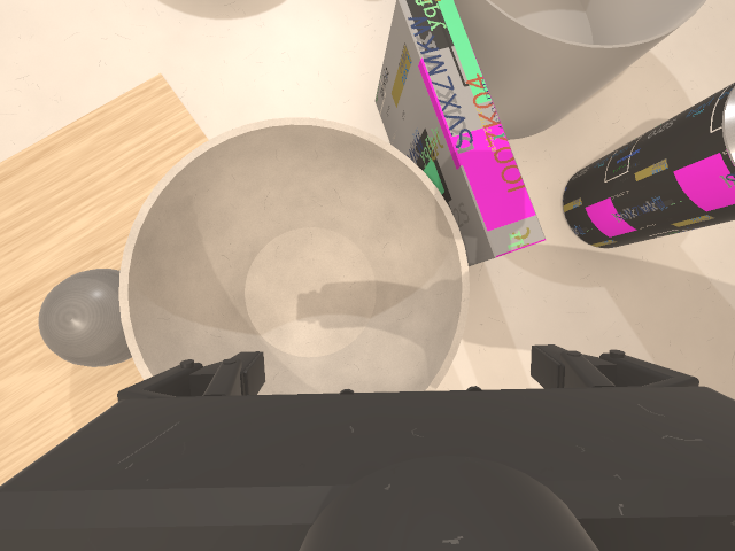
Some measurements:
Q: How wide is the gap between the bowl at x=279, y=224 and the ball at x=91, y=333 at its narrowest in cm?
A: about 2.0 centimetres
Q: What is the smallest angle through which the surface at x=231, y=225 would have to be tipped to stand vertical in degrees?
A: about 31°
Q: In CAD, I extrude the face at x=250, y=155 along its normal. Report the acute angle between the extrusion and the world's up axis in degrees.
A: about 82°
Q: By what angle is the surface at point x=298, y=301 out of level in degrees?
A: about 0°
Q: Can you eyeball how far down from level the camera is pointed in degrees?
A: about 82°
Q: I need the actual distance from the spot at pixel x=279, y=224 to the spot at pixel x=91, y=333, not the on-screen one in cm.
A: about 12.0 centimetres
